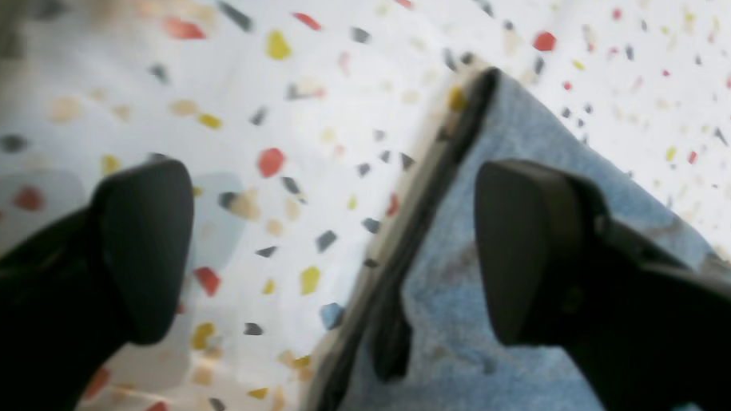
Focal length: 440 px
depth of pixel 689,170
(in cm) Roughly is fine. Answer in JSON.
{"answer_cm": 33}
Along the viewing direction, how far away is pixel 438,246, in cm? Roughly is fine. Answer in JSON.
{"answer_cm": 22}
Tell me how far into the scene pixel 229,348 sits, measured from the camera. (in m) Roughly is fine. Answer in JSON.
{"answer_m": 0.20}
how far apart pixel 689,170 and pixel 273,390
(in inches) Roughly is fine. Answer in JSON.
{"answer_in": 13}
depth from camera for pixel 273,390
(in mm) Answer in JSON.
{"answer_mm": 207}
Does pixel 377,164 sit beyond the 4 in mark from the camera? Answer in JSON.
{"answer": true}
